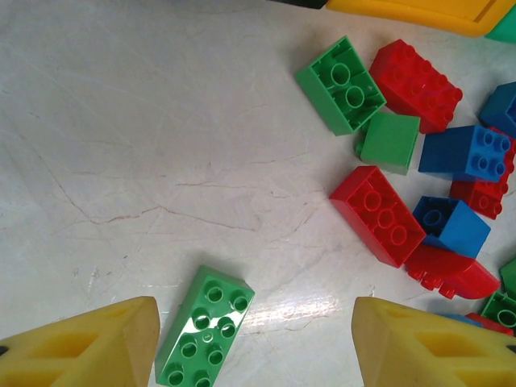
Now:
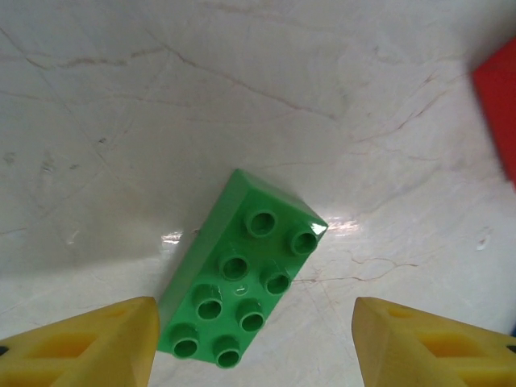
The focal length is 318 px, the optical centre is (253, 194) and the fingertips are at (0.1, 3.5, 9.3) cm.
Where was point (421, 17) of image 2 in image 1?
[293, 174]
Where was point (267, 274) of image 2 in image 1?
[221, 325]
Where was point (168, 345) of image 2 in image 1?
[165, 378]
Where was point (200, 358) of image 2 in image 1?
[185, 385]
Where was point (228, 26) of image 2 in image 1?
[191, 192]
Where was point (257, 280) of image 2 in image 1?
[216, 329]
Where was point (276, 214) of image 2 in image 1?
[222, 288]
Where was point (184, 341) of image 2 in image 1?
[175, 373]
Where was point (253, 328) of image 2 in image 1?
[217, 362]
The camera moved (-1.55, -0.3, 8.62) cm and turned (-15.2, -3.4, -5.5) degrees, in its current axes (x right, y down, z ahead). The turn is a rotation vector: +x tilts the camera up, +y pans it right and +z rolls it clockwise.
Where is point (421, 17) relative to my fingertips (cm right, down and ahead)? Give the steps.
Match in image 1: (293, 174)
Lens distortion: small
Without the rotation = (293, 174) rotated by (15.2, 3.4, 5.5) degrees = (321, 90)
Disparity in x = 321 - 421 = -100 px
Pixels from centre = 321 - 253 = 68 px
Depth = (focal length * move right - pixels from centre * move ahead) / disparity = (318 * (-1.55) - 68 * 8.62) / (-100) = (-492.9 - 586.16) / (-100) = -1079.06 / (-100) = 10.8 cm
Right of the camera = (x - centre x) * depth / focal length = (421 - 253) * 10.8 / 318 = 5.7 cm
Down from the camera = (y - centre y) * depth / focal length = (17 - 194) * 10.8 / 318 = -6.0 cm
Offset = (right, down, depth) - fingertips = (5.7, -6.0, 10.8) - (0.1, 3.5, 9.3) = (5.6, -9.5, 1.5) cm
Between the fingers? no
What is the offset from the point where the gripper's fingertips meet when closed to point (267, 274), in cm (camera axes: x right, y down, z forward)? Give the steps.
Match in image 1: (221, 325)
Lens distortion: small
Without the rotation = (221, 325) rotated by (15.2, 3.4, 5.5) degrees = (234, 231)
Disparity in y = 231 - 274 = -43 px
Pixels from centre = 231 - 194 = 37 px
Depth = (focal length * move down - pixels from centre * move ahead) / disparity = (318 * (-0.3) - 37 * 8.62) / (-43) = (-95.4 - 318.94) / (-43) = -414.34 / (-43) = 9.6 cm
Right of the camera = (x - centre x) * depth / focal length = (267 - 253) * 9.6 / 318 = 0.4 cm
Down from the camera = (y - centre y) * depth / focal length = (274 - 194) * 9.6 / 318 = 2.4 cm
Offset = (right, down, depth) - fingertips = (0.4, 2.4, 9.6) - (0.1, 3.5, 9.3) = (0.3, -1.1, 0.3) cm
Between the fingers? maybe
